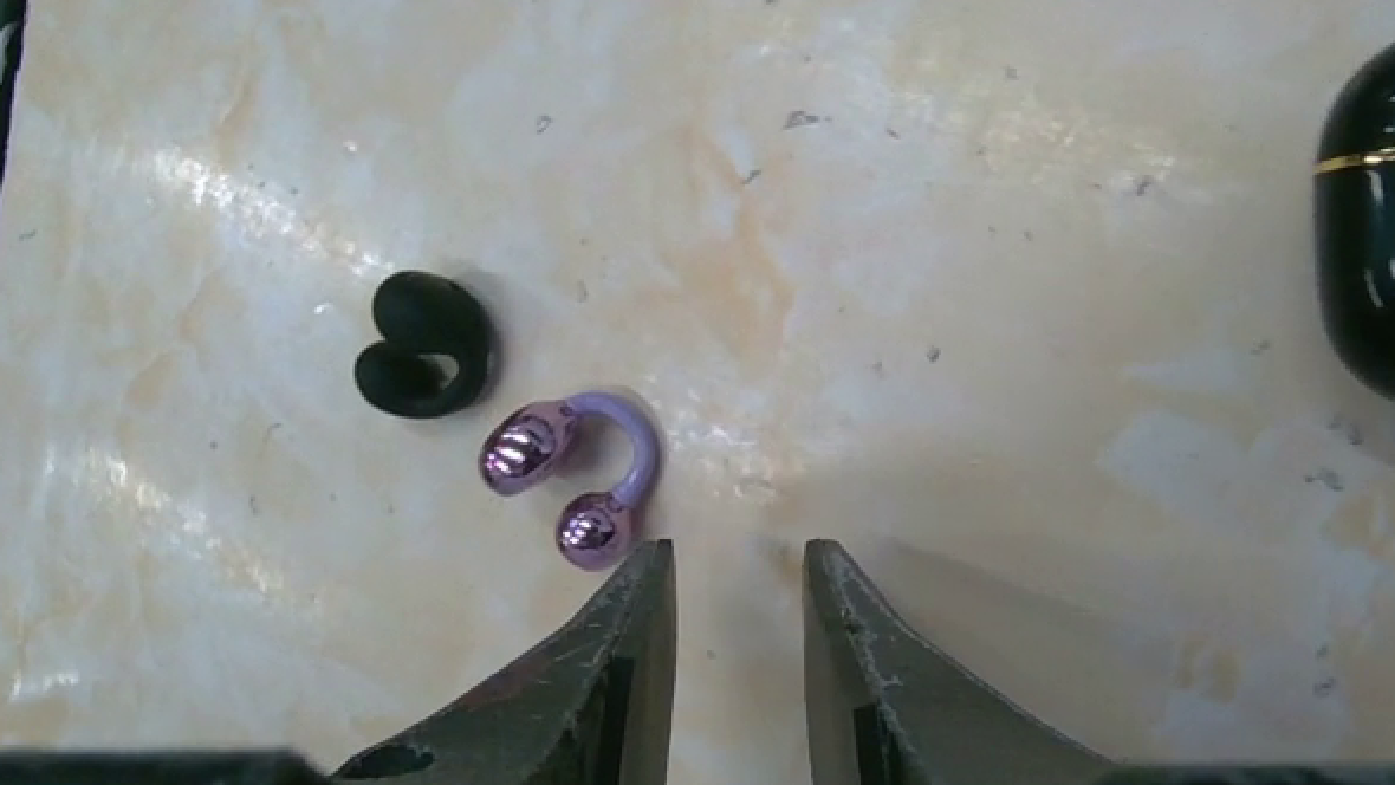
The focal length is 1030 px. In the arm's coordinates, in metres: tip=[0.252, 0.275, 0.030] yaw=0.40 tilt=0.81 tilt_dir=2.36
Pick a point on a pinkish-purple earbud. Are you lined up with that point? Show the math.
Pinkish-purple earbud: pixel (530, 440)
Where the gripper would land if it went straight down: (776, 545)
Offset right in the image ≈ -0.038 m
Offset up in the image ≈ 0.016 m
Image right, in the arm's axes = (cos(yaw), sin(yaw)) = (cos(0.40), sin(0.40)) = (0.921, 0.389)
Image up, in the arm's axes = (-sin(yaw), cos(yaw)) = (-0.389, 0.921)
Move = offset right · image right + offset up · image up = -0.038 · (0.921, 0.389) + 0.016 · (-0.389, 0.921) = (-0.041, 0.000) m
New position = tip + move = (0.252, 0.275) + (-0.041, 0.000) = (0.211, 0.275) m
Length of the move = √((-0.041)² + 0.000²) = 0.041 m
Lined up (within 0.02 m)? 0.041 ≥ 0.02, so no
